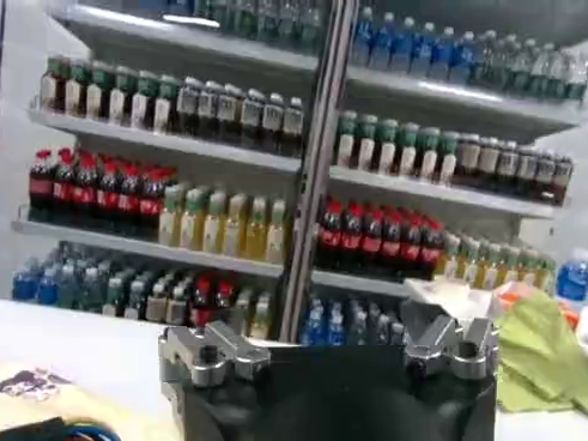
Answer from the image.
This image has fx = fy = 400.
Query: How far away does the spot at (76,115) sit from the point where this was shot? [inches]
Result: 53.3
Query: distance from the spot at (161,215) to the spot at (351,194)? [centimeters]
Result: 72.3
